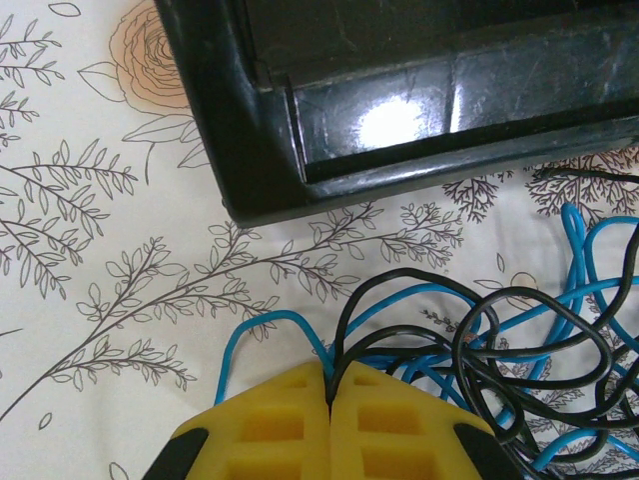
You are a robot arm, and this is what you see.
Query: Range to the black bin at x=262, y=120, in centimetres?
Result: 6.2 cm.
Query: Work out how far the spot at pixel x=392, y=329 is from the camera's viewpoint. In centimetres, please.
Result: I'd say 9.5 cm.
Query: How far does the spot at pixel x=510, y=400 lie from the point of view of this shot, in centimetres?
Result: 9.2 cm from the camera.
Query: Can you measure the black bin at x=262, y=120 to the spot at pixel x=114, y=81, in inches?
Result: Approximately 2.9 in.
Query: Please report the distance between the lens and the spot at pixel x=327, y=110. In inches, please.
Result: It's about 2.6 in away.
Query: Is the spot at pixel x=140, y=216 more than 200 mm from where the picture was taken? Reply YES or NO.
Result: NO
